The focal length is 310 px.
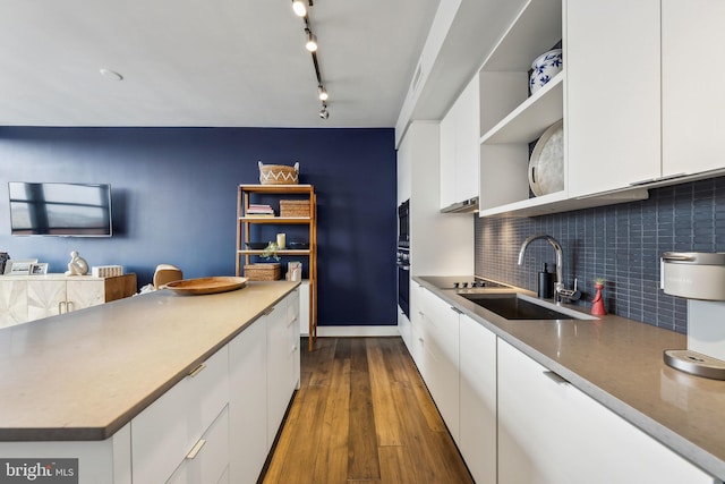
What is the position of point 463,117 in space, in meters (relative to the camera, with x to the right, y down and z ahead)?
(0.74, -0.90, 2.22)

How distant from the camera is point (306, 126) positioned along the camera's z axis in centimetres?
391

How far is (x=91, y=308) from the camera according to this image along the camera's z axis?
1.40 metres

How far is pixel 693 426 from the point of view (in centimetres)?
51

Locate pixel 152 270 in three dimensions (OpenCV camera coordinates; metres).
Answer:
(-2.73, 0.37, 3.99)

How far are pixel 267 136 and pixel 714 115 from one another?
13.1 ft

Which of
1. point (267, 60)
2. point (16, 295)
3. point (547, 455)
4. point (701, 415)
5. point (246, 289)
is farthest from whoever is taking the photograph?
point (16, 295)

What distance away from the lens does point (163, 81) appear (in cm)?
287

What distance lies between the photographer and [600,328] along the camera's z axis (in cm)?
111

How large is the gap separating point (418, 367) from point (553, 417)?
195 cm

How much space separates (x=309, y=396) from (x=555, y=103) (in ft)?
7.96

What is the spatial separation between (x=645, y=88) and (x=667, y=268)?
19.0 inches

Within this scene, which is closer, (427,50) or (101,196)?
(427,50)

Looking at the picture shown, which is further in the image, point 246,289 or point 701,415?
point 246,289

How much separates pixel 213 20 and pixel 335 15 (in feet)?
2.77

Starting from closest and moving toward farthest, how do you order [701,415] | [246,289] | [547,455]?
[701,415]
[547,455]
[246,289]

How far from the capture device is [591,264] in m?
1.45

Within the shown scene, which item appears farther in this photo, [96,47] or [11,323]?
[11,323]

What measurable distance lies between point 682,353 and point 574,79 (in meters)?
0.92

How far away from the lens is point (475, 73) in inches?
82.0

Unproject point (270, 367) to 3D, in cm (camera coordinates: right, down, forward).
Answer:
(-49, 67, 162)

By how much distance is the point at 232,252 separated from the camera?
157 inches

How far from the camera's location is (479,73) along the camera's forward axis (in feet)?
6.09
